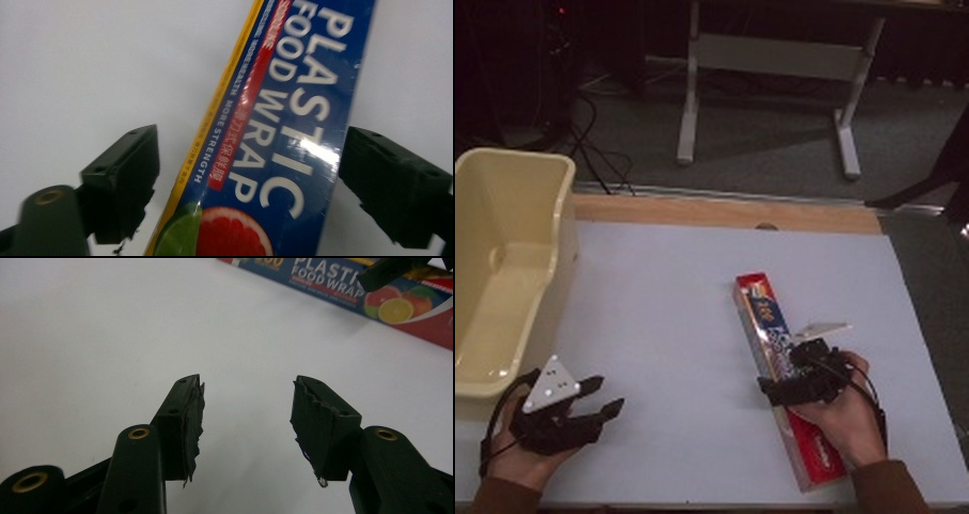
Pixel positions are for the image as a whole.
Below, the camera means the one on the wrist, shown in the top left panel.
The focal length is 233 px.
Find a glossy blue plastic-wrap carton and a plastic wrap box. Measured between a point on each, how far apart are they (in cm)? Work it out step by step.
Glossy blue plastic-wrap carton: at (298, 144), depth: about 7.9 cm
Plastic wrap box: at (288, 123), depth: about 8.1 cm
Gap across the image: about 0.8 cm
Depth gap = 8.1 - 7.9 = 0.2 cm
Total distance = sqrt(gap across the image^2 + depth gap^2) = sqrt(0.8^2 + 0.2^2) = 0.8 cm
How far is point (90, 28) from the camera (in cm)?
17.3
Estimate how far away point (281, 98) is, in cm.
8.4
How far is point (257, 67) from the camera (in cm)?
8.8
